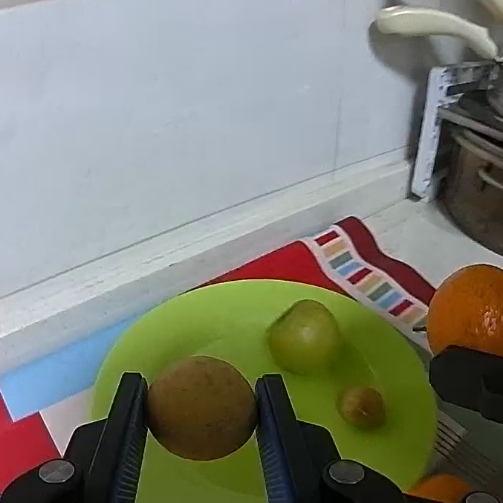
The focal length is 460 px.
how wide the green apple at (306, 335) is (cm)?
5 cm.
Need to know the nearer one: the small brown fruit at (362, 406) or the brown round fruit at (203, 410).
The brown round fruit.
What is the distance between the camera and the green apple at (306, 335) (cm)?
28 cm.
